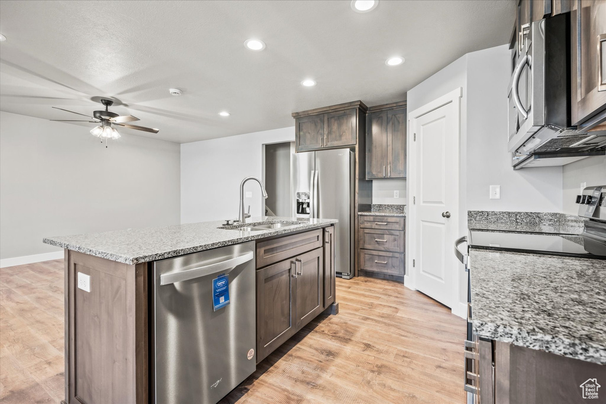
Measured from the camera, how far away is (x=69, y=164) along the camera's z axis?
509 centimetres

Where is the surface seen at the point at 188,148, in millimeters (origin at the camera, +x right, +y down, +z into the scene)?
(-2845, -1331, 6887)

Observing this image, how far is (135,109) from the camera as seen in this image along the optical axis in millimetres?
4266

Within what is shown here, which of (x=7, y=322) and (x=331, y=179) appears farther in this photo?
(x=331, y=179)

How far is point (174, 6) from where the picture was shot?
1.97m

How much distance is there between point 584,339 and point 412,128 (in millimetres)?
3227

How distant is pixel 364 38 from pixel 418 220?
2014 mm

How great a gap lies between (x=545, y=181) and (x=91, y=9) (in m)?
3.75

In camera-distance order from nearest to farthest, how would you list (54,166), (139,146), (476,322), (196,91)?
1. (476,322)
2. (196,91)
3. (54,166)
4. (139,146)

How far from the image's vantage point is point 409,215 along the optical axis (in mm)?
3387

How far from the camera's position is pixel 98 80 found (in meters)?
3.17

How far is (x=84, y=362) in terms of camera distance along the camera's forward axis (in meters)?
1.36

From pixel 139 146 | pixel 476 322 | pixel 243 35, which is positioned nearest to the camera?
pixel 476 322

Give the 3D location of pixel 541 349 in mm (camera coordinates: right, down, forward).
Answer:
(394, 244, 457)

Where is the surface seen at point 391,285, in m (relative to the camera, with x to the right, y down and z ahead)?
(1.13, 1.06, 3.55)

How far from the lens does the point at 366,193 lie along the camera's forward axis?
14.0 ft

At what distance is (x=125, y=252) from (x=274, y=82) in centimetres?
270

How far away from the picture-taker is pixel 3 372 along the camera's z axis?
179 centimetres

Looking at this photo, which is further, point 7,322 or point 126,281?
point 7,322

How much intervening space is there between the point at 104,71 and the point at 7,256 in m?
3.72

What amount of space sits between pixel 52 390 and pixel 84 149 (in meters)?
5.02

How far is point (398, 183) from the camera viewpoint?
4.21 meters
